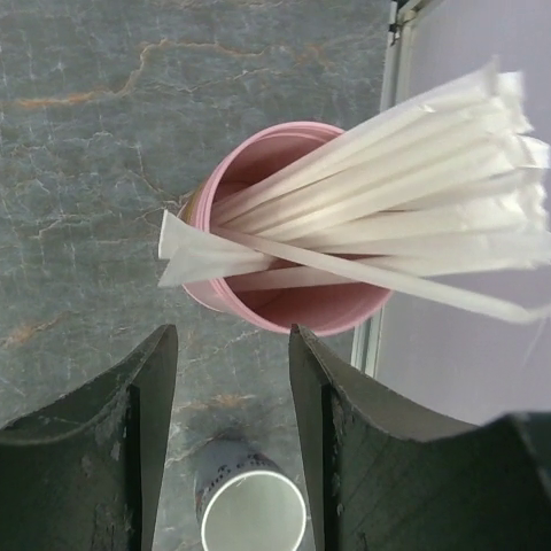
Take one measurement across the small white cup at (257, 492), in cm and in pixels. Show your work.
Real span ≈ 6.9 cm
Edges: (194, 492), (300, 492)
Span in the image = 300 - 194 = 106 px
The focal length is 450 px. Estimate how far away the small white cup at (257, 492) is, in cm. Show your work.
Depth = focal length × real span / span in the image = 450 × 6.9 / 106 = 29.3 cm
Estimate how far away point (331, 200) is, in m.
0.235
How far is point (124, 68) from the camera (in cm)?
34.3
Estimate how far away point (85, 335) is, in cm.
33.6
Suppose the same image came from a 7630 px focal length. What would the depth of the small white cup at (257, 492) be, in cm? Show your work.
Depth = focal length × real span / span in the image = 7630 × 6.9 / 106 = 496.7 cm
